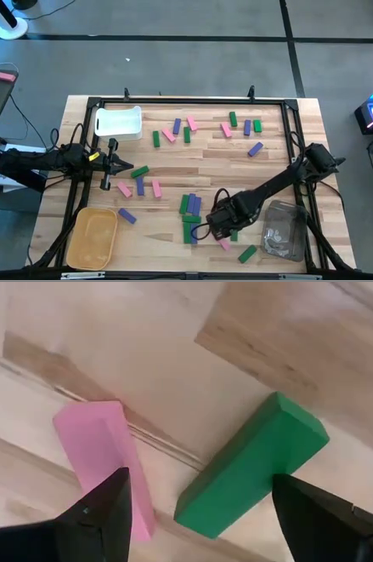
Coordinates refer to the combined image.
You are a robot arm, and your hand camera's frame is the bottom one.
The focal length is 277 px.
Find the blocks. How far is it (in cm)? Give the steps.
Pixel: (250, 464)
Endpoints: (223, 446), (269, 492)
Size in pixels = sqrt((269 - 223)^2 + (492 - 446)^2) = 65 px
Real size ≈ 2.5 cm
Depth = focal length * real size / size in pixels = 277 * 2.5 / 65 = 10.7 cm
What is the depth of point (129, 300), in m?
0.09
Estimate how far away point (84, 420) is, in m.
0.10
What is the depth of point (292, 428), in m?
0.09
